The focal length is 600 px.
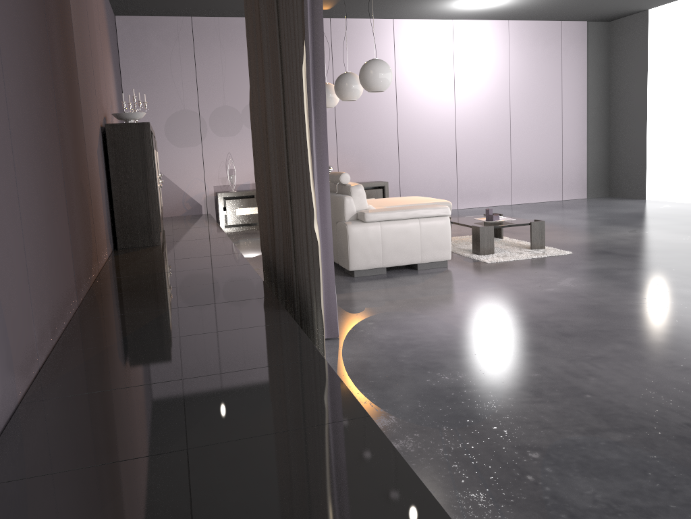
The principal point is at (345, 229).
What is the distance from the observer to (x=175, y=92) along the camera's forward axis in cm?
836

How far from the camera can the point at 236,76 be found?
8.57 metres

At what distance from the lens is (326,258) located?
3.25 meters

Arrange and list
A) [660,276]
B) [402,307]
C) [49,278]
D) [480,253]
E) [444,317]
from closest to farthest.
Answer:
[49,278] < [444,317] < [402,307] < [660,276] < [480,253]

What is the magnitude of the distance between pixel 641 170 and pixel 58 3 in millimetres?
9164

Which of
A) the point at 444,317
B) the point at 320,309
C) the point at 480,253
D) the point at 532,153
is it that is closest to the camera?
the point at 320,309

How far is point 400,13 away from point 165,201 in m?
4.37

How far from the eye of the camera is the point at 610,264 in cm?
494

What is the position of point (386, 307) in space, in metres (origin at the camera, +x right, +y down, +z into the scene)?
(0.27, 0.51, 3.97)

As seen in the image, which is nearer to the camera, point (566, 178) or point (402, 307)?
point (402, 307)

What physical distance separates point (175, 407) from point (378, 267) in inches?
129

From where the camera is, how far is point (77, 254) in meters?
3.31

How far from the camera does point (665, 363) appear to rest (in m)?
2.74

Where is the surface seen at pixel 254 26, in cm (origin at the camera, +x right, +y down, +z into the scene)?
(-61, -136, 399)

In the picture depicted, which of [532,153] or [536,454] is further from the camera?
[532,153]

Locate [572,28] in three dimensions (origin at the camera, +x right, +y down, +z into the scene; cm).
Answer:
(381, -337, 1003)

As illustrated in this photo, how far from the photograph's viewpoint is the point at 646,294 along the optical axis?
3.95 metres

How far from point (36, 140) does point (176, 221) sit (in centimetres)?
477

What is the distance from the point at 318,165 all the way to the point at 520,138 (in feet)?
24.8

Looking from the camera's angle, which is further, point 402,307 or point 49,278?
point 402,307

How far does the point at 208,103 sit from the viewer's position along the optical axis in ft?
27.9

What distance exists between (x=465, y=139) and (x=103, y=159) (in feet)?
20.3

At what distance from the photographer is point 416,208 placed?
5.03 m
